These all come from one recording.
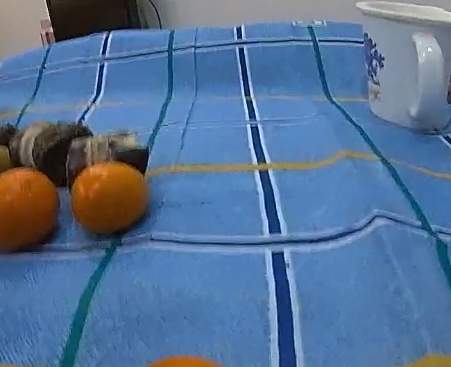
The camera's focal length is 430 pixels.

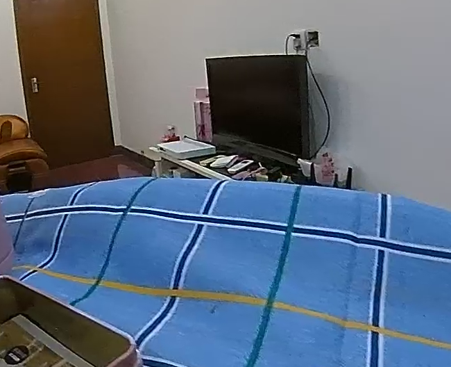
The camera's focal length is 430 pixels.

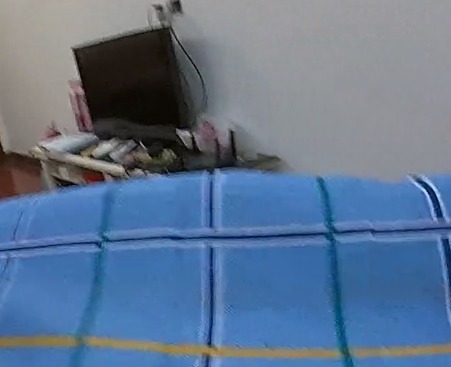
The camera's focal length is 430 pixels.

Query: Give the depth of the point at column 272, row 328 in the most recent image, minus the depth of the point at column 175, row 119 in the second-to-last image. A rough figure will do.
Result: -289 cm
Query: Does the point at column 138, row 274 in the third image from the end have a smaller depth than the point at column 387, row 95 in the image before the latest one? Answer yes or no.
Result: yes
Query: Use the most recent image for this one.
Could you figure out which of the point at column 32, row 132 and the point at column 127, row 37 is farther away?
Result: the point at column 32, row 132
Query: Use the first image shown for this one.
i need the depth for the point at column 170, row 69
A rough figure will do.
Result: 44 cm
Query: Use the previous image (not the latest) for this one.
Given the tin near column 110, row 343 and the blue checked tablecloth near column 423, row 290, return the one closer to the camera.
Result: the tin
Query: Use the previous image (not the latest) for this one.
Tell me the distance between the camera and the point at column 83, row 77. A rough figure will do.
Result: 417 cm
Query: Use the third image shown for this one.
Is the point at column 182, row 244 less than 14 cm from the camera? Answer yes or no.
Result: no
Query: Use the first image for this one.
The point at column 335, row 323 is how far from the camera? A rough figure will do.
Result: 14 cm
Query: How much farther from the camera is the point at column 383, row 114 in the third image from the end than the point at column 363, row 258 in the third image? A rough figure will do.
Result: 9 cm
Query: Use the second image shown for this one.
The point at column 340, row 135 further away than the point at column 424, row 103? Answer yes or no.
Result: yes
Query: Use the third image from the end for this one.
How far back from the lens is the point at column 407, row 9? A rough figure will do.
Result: 35 cm
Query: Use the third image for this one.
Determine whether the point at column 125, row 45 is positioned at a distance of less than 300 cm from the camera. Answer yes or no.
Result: yes
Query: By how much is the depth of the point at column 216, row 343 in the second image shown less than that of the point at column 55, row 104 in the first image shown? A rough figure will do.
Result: 15 cm
